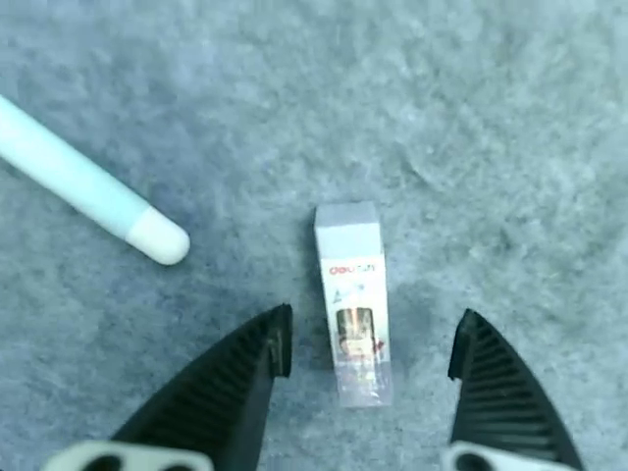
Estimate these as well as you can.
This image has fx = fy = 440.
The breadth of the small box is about 1.7 cm.
